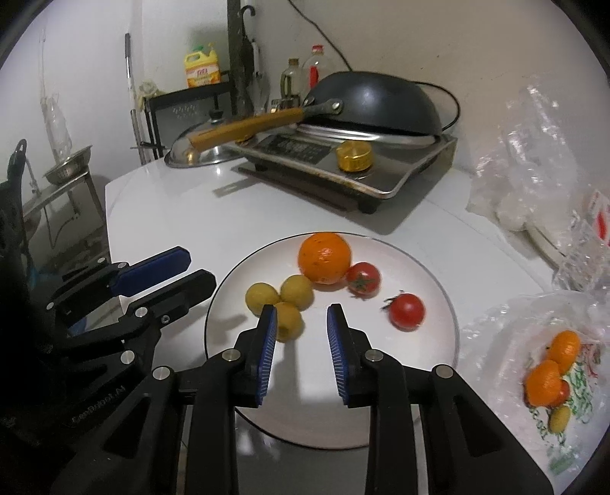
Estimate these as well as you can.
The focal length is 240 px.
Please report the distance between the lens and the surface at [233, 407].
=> 5.8 centimeters
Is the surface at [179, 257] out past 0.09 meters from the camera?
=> yep
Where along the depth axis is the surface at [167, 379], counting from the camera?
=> 6.1 centimeters
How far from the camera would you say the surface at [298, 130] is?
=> 34.1 centimeters
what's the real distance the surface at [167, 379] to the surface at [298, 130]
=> 36.6 centimeters
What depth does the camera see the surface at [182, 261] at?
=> 14.5 centimeters
